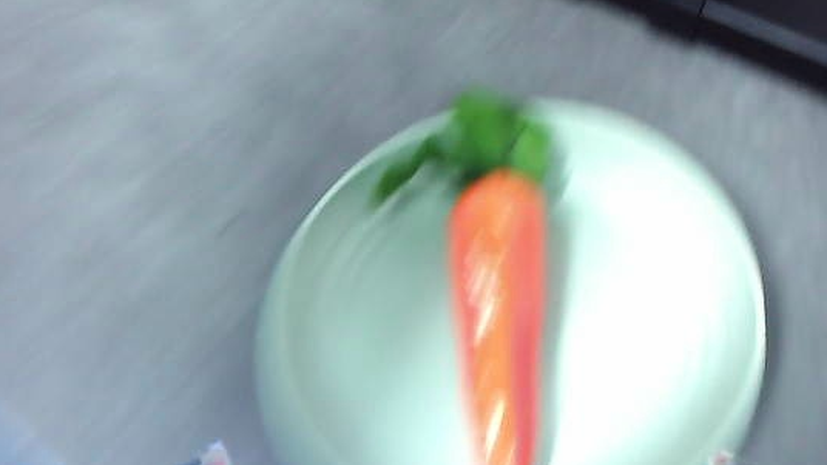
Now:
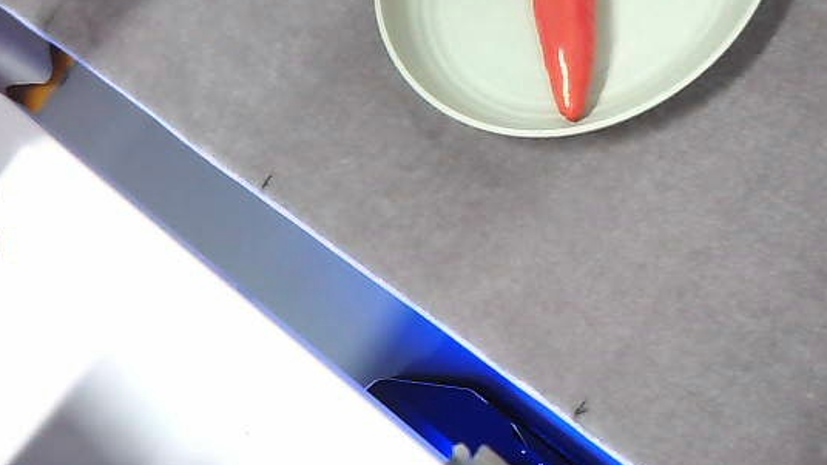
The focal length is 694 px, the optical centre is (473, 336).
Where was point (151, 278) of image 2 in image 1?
out of view
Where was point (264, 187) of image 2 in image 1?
out of view
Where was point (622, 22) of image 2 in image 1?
[571, 397]
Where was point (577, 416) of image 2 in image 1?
out of view
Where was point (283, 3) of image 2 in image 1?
[158, 303]
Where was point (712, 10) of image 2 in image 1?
[679, 405]
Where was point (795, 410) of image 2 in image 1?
out of view
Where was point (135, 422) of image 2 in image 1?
out of view
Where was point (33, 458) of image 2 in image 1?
out of view
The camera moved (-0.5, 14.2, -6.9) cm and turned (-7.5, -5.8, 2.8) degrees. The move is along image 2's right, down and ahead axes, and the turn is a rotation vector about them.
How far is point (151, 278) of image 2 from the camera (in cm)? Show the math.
In image 1: out of view, so can't triangulate
Estimated depth ≈ 40.9 cm
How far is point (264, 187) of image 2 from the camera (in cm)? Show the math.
In image 1: out of view, so can't triangulate
Estimated depth ≈ 39.0 cm
